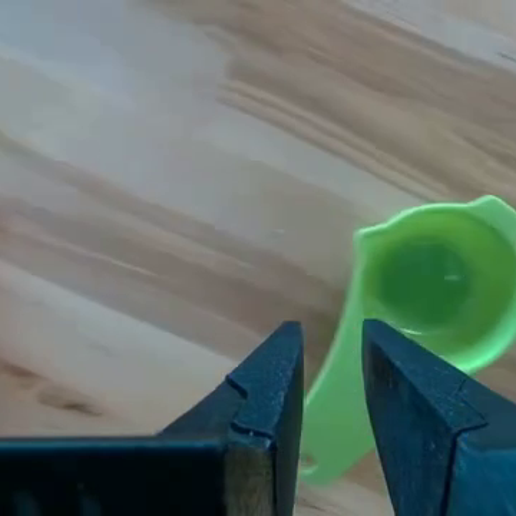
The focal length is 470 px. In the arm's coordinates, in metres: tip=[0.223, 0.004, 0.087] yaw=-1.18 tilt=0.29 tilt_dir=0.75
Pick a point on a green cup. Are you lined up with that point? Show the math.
Green cup: at (442, 287)
Spot straight below the gripper: (340, 280)
Offset right in the picture ≈ 0.042 m
Offset up in the picture ≈ 0.000 m
Picture right, in the arm's axes = (cos(yaw), sin(yaw)) = (cos(-1.18), sin(-1.18)) = (0.381, -0.925)
Picture up, in the arm's axes = (-sin(yaw), cos(yaw)) = (0.925, 0.381)
Move = offset right · picture right + offset up · picture up = 0.042 · (0.381, -0.925) + 0.000 · (0.925, 0.381) = (0.016, -0.039) m
Goal = tip + move = (0.223, 0.004) + (0.016, -0.039) = (0.239, -0.035) m
Length of the move = √(0.016² + (-0.039)²) = 0.042 m
Lined up (within 0.02 m)? 0.042 ≥ 0.02, so no
